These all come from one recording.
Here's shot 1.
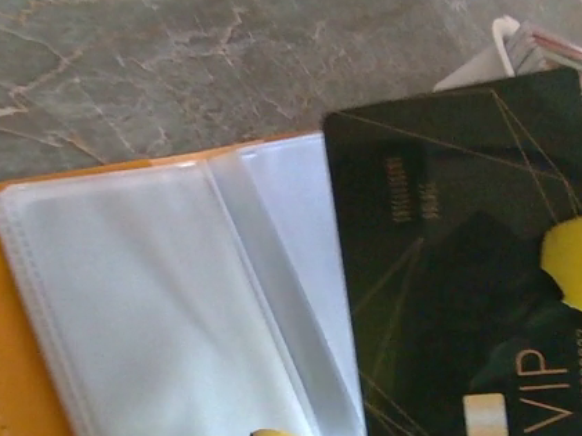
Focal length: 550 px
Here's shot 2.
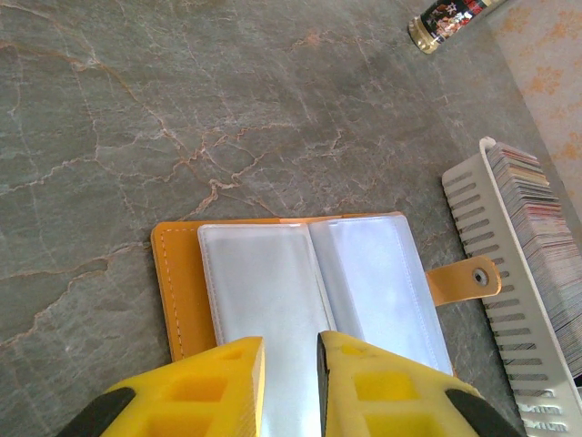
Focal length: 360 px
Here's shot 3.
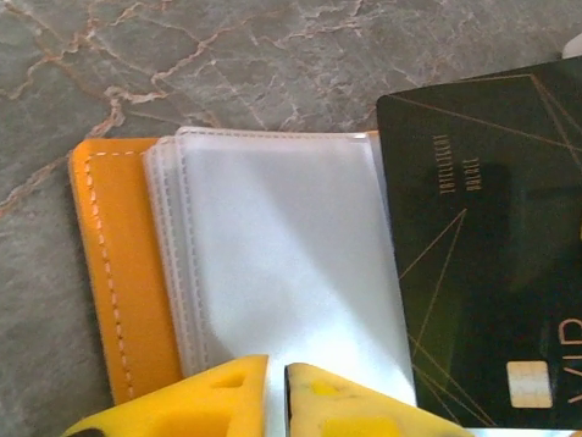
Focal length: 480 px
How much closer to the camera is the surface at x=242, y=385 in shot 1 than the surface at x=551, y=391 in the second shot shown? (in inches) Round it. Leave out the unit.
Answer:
4
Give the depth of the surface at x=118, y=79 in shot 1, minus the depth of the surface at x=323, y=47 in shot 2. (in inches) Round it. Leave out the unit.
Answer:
-4
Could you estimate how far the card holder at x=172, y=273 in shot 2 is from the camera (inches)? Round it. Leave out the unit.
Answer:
5
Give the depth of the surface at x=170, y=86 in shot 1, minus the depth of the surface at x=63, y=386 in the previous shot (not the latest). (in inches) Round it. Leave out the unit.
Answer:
2
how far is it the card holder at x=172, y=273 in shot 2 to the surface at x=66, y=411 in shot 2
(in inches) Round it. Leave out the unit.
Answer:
2
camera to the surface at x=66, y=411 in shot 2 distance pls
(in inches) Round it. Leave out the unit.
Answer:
4
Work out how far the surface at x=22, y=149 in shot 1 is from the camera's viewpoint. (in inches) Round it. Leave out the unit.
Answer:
5
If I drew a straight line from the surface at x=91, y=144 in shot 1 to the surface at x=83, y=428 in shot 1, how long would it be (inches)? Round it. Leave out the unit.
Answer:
3
